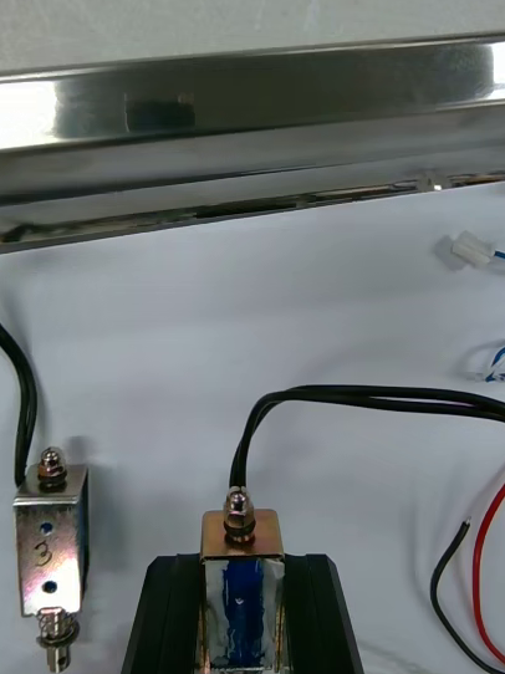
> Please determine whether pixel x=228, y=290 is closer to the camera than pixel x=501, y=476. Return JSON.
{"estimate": true}
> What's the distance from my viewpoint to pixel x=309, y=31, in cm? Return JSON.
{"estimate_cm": 10.4}
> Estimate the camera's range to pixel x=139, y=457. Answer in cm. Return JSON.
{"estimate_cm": 11.8}
